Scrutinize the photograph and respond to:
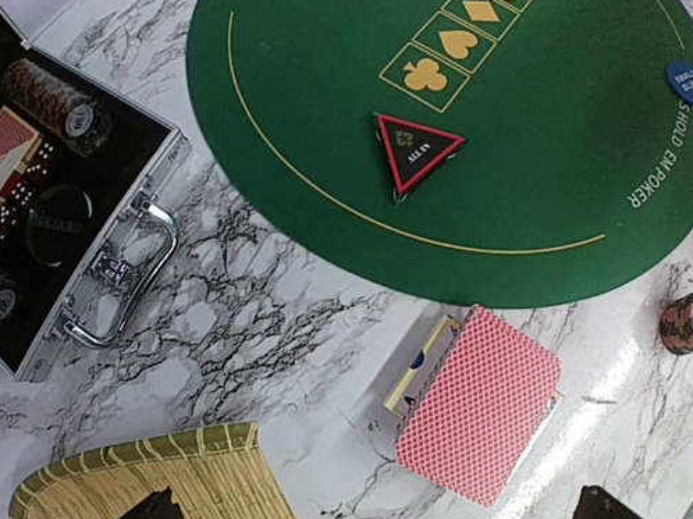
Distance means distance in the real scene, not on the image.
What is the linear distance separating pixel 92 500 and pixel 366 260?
0.244 metres

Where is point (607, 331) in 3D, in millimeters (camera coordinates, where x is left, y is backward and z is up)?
(-176, -281, -48)

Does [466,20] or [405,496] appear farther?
[466,20]

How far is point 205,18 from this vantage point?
1.160ft

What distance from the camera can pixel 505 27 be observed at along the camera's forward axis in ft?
1.119

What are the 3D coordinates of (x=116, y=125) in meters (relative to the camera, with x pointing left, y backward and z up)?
(0.170, -0.310, 0.099)

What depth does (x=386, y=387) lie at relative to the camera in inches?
10.99

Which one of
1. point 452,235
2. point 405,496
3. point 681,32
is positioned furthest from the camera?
point 681,32

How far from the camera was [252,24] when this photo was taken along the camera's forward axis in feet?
1.144

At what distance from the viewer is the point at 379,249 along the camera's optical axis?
0.979ft

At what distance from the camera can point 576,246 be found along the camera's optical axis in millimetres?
294

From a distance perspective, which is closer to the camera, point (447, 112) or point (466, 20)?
point (447, 112)

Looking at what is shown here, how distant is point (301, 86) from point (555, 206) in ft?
0.661

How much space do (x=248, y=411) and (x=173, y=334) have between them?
0.071 m

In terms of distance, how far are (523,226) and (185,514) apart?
288mm

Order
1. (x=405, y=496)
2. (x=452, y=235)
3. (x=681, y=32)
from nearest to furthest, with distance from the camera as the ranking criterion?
(x=405, y=496), (x=452, y=235), (x=681, y=32)

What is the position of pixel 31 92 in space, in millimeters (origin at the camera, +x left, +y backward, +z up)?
(252, -302, 134)

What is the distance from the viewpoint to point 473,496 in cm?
22.8

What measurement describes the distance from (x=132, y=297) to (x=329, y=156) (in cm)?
16.4

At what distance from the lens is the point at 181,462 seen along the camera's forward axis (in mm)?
248

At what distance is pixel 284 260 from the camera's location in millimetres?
301

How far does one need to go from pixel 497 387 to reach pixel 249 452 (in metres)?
0.144

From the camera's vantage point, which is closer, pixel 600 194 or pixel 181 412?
pixel 181 412
